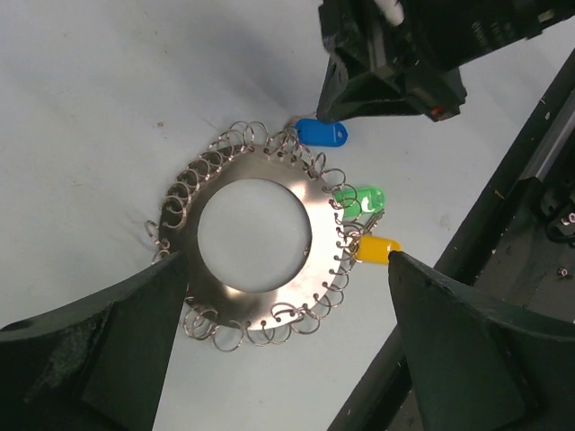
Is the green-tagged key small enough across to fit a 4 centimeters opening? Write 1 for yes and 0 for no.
1

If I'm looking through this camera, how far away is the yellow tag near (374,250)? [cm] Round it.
about 29 centimeters

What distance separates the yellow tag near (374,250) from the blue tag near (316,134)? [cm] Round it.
about 11 centimeters

